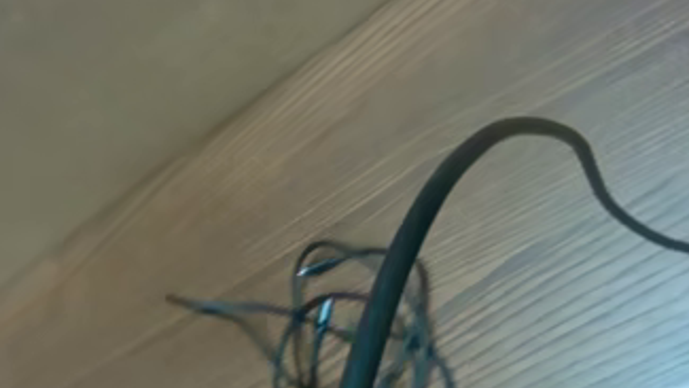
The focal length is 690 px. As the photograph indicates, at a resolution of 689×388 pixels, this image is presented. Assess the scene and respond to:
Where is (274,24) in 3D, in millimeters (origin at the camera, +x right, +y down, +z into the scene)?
(-60, -143, 603)

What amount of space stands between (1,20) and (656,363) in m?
0.516

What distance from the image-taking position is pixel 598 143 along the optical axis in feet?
1.584

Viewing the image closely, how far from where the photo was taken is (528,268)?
0.485m

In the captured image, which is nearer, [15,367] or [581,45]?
[581,45]

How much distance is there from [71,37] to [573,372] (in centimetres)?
45.1

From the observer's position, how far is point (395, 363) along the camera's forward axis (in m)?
0.522

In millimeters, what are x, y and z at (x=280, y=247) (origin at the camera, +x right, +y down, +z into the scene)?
(-57, 48, 612)

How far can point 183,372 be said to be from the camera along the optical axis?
638 mm

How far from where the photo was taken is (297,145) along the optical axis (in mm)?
631

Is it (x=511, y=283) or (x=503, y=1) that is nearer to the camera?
(x=511, y=283)

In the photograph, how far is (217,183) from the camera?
0.676 meters

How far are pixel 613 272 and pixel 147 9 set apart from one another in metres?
0.397

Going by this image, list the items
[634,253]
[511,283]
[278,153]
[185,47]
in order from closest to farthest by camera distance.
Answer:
[634,253] → [511,283] → [185,47] → [278,153]

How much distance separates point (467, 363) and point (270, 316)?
0.189 metres

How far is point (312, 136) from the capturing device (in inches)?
24.58

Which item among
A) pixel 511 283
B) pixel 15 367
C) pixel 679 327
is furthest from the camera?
pixel 15 367

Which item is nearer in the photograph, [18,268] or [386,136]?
[386,136]

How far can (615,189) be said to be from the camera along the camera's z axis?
0.469m

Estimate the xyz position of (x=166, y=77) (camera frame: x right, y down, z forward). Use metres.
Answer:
(-0.158, -0.102, 0.620)

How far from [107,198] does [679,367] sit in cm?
58.0

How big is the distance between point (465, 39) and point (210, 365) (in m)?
0.360

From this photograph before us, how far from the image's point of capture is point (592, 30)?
1.668 feet
